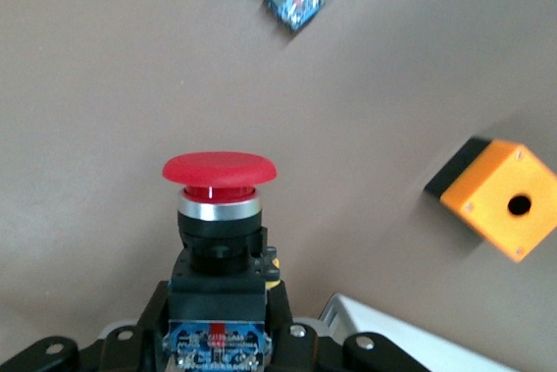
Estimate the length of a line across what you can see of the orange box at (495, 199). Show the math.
Real span ≈ 7.9 cm
Edge pixels: (472, 229), (534, 154)
Span in the image = √((534 − 472)² + (229 − 154)²) = 97 px
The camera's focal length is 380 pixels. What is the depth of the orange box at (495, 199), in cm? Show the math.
Distance from the camera = focal length × real span ÷ span in the image = 380 × 7.9 ÷ 97 = 30.9 cm
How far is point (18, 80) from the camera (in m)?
0.346
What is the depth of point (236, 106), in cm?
35.8
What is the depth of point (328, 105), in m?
0.360
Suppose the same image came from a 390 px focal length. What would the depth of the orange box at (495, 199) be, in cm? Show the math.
Distance from the camera = focal length × real span ÷ span in the image = 390 × 7.9 ÷ 97 = 31.8 cm
